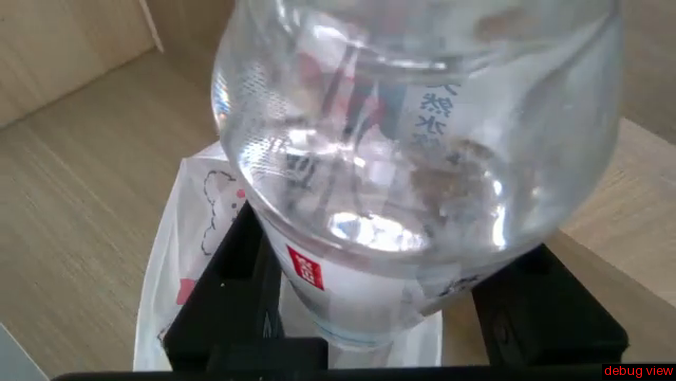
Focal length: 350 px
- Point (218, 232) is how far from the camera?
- 0.352 meters.
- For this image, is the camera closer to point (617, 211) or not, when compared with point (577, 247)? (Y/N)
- Y.
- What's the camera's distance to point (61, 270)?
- 0.326 meters.
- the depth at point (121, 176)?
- 0.379 meters.
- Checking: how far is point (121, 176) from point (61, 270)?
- 0.109 meters.
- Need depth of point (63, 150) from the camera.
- 0.384 meters.
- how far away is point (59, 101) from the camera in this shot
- 0.412 meters.
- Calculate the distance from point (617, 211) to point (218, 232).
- 0.384 meters.
